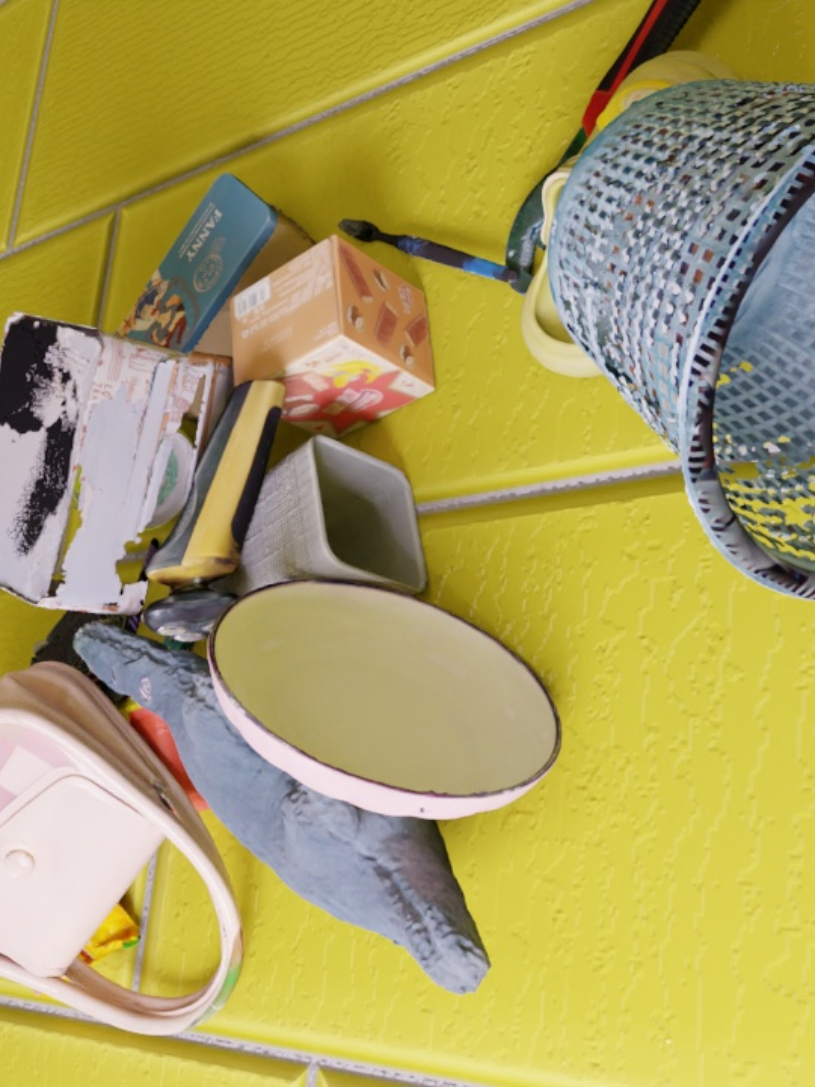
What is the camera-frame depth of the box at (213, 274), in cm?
103.0
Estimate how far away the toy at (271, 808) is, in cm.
77.8
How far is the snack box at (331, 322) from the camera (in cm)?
89.7
